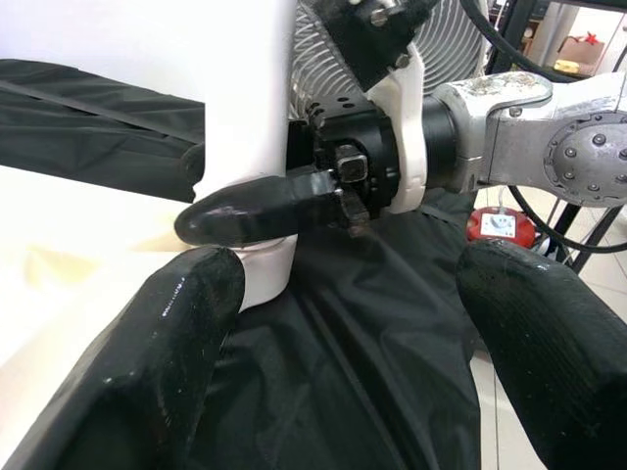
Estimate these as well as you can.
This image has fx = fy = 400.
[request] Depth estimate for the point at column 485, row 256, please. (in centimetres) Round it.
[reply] Roughly 9 cm
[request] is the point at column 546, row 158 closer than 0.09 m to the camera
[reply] No
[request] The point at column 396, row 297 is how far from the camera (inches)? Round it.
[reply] Roughly 9 in
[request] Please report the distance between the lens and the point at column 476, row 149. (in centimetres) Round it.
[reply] Roughly 20 cm
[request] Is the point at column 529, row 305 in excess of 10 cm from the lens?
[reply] No
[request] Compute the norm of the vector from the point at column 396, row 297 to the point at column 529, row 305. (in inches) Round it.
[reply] Roughly 6 in
